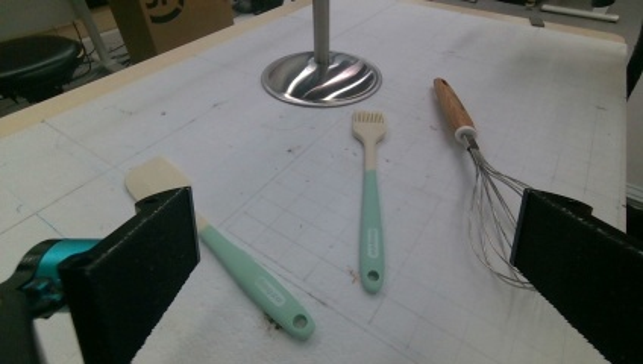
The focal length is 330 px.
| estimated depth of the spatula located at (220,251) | 22.1 centimetres |
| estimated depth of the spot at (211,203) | 25.7 centimetres |
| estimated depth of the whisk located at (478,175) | 27.9 centimetres |
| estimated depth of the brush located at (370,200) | 25.3 centimetres |
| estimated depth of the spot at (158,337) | 18.4 centimetres |
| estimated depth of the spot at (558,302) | 7.9 centimetres |
